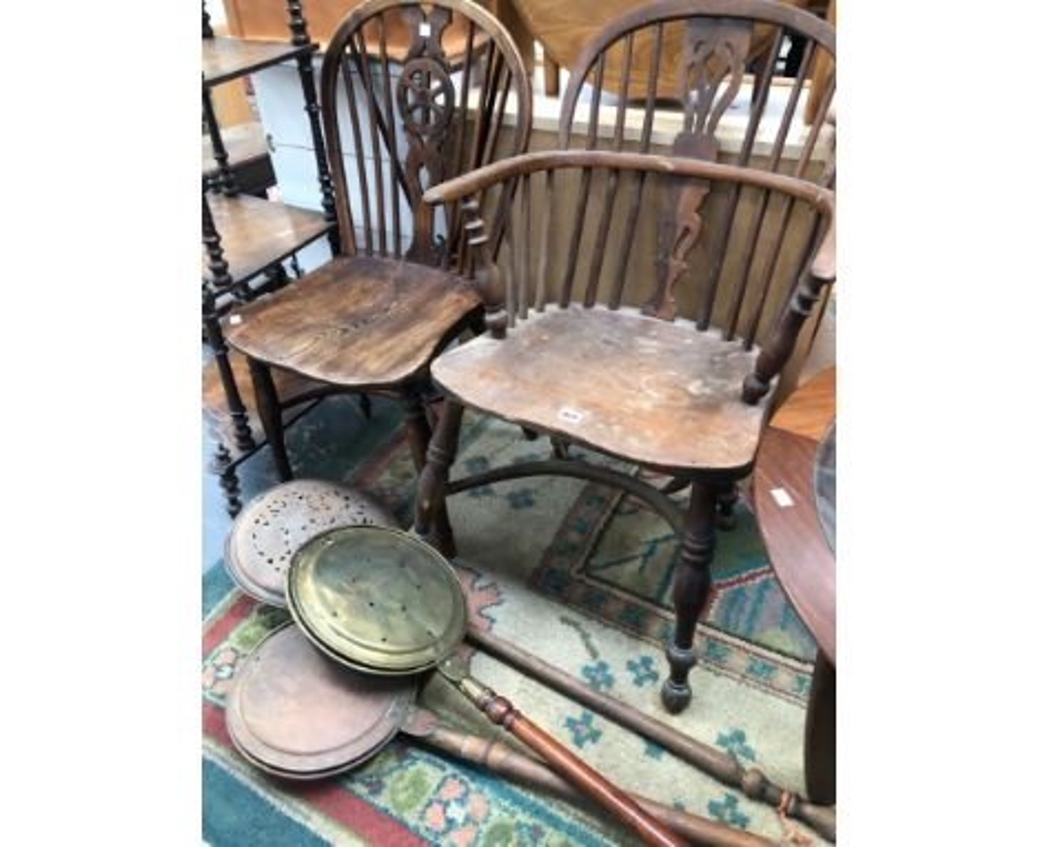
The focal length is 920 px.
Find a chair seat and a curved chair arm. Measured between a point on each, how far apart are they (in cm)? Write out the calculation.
Chair seat: pixel (615, 386), depth ~ 140.3 cm
Curved chair arm: pixel (631, 165), depth ~ 147.0 cm
Gap in the image plane ~ 36.0 cm
Depth gap = 147.0 - 140.3 = 6.7 cm
Distance = sqrt(gap in the image plane**2 + depth gap**2) = sqrt(36.0**2 + 6.7**2) = 36.6 cm
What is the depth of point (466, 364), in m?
1.452
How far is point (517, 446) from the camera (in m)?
2.029
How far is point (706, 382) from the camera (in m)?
1.416
